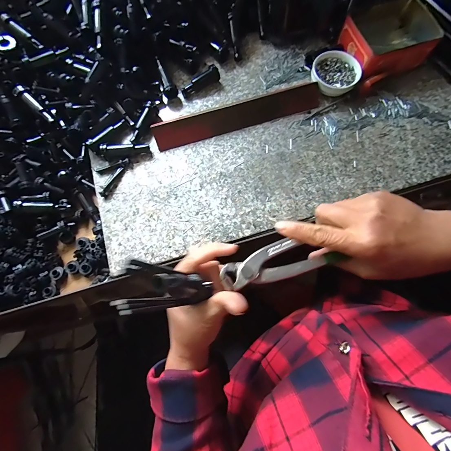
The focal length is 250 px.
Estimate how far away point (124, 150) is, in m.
0.355
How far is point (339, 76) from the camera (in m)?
0.378
